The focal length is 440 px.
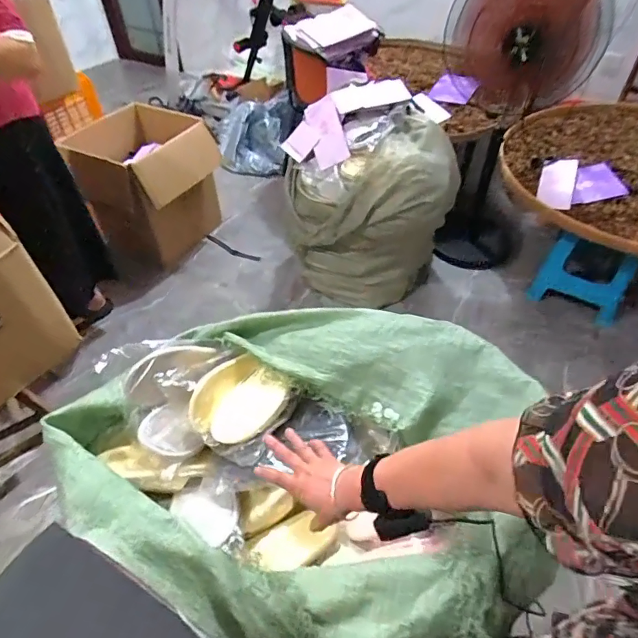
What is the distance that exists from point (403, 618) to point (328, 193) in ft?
3.99

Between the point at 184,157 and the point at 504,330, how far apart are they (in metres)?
1.48

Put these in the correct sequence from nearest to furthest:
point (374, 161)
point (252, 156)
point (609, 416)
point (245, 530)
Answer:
point (609, 416) → point (245, 530) → point (374, 161) → point (252, 156)

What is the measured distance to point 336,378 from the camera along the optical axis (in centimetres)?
86.9

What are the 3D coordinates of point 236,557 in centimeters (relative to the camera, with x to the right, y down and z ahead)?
(-12.8, 36.9, 69.1)

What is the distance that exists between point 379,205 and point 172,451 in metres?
1.00

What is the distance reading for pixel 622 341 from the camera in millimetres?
1546

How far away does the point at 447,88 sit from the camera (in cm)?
204.1

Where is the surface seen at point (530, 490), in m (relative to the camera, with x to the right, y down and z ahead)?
(0.150, 0.122, 0.309)

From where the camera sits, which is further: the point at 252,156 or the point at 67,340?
the point at 252,156

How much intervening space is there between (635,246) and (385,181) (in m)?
0.86

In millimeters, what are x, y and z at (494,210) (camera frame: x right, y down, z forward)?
(864, -533, 2107)

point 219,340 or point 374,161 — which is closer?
point 219,340

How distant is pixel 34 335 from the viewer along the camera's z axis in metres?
1.04

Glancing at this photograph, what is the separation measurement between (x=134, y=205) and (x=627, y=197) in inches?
73.42

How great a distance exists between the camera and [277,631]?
0.64 metres

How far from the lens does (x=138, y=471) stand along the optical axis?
2.501 ft

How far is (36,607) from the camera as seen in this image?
536 millimetres

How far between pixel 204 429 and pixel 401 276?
1224 millimetres

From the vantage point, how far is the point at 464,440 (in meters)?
0.44

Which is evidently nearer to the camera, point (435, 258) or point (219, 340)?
point (219, 340)

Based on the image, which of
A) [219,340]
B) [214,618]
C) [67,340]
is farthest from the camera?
[67,340]

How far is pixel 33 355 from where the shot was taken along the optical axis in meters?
1.06
